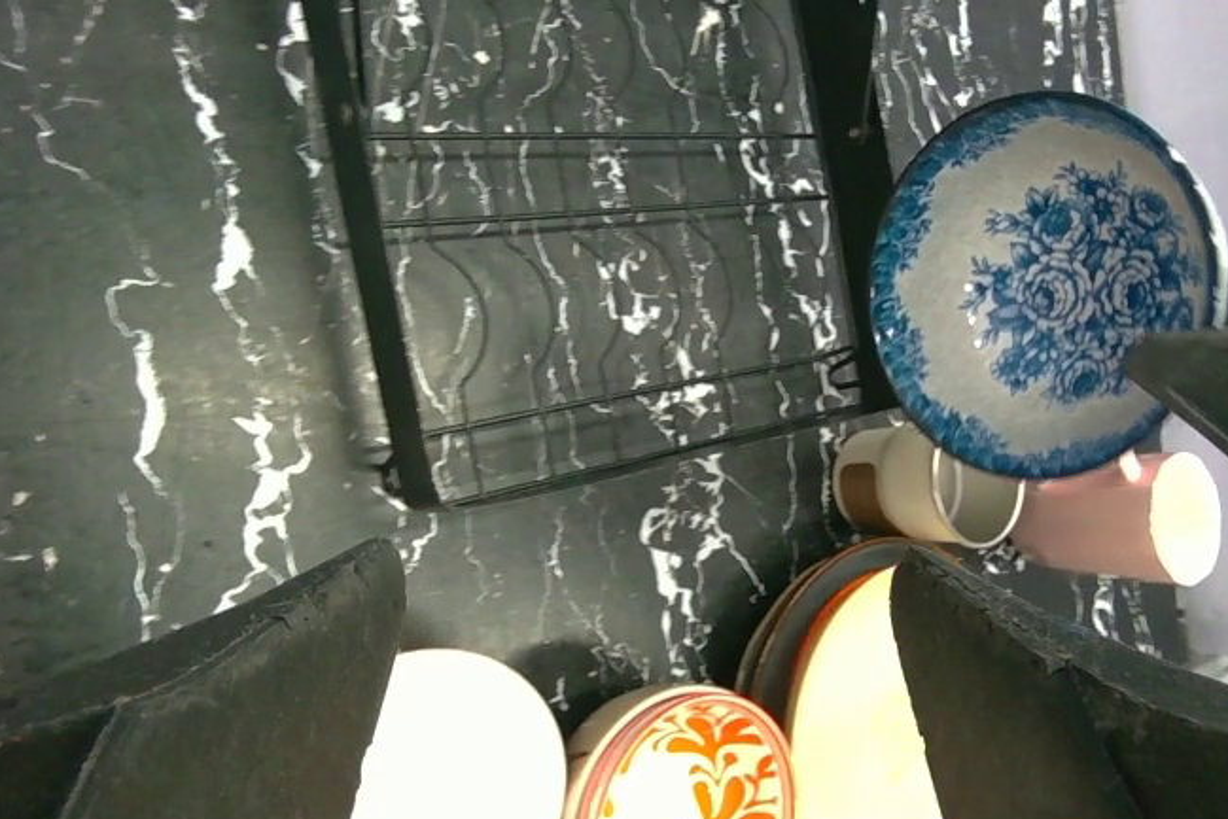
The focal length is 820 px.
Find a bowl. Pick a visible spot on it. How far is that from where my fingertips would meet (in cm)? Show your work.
Where the fingertips would meet: at (645, 559), depth ≈ 14.9 cm
Bowl: at (1045, 284), depth ≈ 27.0 cm
Forward = object depth − fingertip depth = 27.0 − 14.9 = 12.1 cm
Right of the fingertips ≈ 13.1 cm
Down from the fingertips ≈ -7.7 cm
Straight-line distance = √(forward² + right² + down²) = √(12.1² + 13.1² + (-7.7)²) = 19.4 cm
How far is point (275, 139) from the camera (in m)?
0.34
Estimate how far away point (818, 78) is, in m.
0.47
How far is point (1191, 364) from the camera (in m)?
0.21
